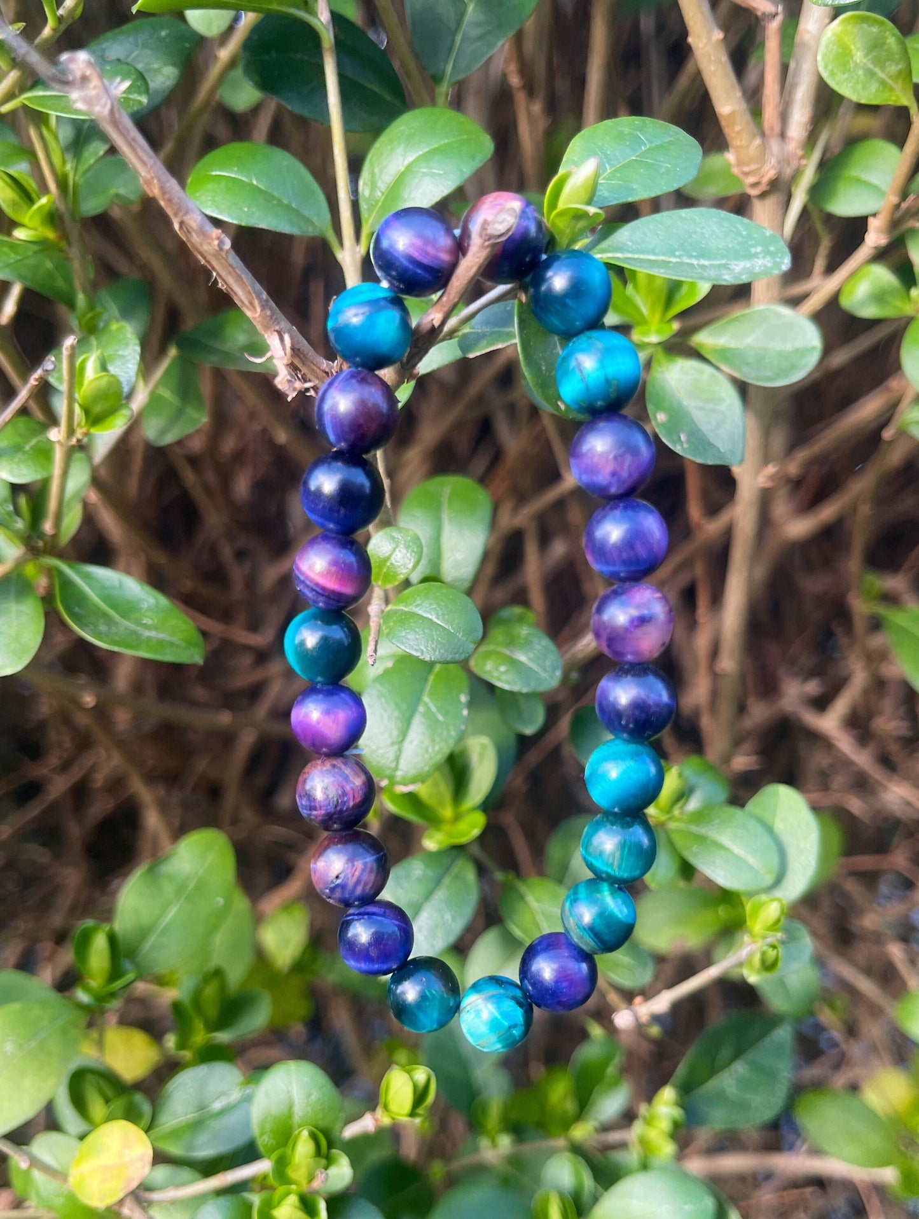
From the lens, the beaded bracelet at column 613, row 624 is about twelve centimetres away.
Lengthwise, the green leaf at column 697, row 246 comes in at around two centimetres.
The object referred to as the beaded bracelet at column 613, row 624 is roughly eight centimetres long.
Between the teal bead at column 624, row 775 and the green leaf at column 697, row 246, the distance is five centimetres.
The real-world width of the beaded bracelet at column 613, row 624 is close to four centimetres.
